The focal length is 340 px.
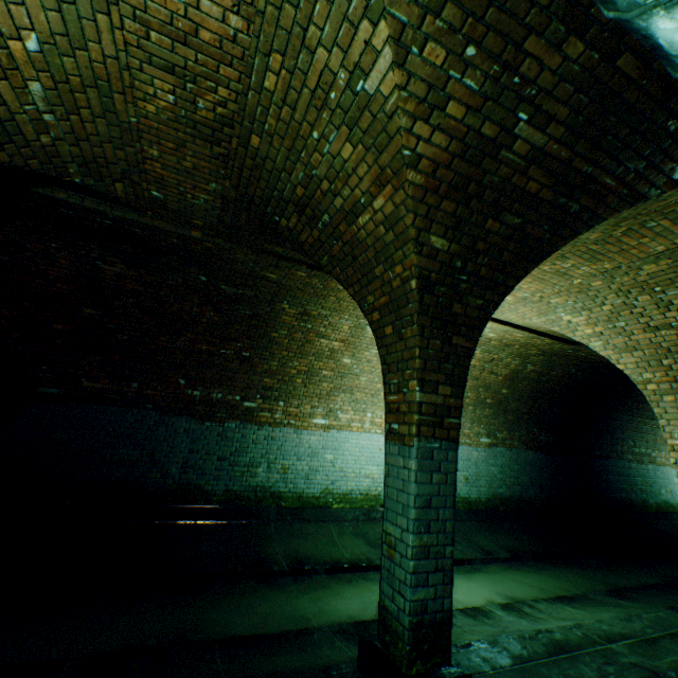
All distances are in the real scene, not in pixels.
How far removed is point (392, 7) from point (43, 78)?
2622 mm

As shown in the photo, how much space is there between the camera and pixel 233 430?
22.7 feet

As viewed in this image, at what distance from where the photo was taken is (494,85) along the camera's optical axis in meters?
2.21

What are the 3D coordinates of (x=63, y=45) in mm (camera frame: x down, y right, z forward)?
(-2065, -1938, 2381)

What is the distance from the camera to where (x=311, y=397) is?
768 centimetres

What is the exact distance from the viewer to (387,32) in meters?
1.96

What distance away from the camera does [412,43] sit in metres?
2.01

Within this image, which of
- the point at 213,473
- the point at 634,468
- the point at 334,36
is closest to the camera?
the point at 334,36

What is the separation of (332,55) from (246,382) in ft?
19.5

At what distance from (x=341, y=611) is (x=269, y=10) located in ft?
20.6

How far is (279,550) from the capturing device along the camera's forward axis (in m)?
6.06

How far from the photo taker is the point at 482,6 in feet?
6.28

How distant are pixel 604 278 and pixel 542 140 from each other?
3.31 metres

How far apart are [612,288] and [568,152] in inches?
131

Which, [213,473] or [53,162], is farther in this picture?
[213,473]

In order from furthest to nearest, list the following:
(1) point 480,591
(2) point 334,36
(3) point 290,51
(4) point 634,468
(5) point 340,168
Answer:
(4) point 634,468, (1) point 480,591, (5) point 340,168, (3) point 290,51, (2) point 334,36

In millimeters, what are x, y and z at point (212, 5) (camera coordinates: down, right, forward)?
(-2113, -803, 2150)

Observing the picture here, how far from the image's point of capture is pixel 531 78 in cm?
221

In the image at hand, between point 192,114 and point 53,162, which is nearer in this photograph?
point 192,114

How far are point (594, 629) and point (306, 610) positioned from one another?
11.2ft

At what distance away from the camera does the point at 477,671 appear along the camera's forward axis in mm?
2918

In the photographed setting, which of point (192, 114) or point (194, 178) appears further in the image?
point (194, 178)

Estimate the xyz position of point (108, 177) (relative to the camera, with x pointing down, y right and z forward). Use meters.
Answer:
(-1.77, -2.53, 3.72)
